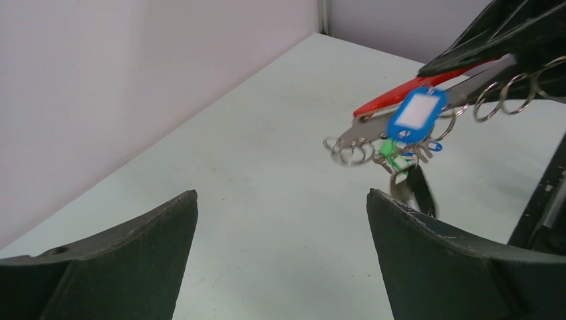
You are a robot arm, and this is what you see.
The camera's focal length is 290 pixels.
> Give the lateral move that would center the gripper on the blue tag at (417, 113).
right: 7.9 centimetres
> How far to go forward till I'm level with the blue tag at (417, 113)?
4.7 centimetres
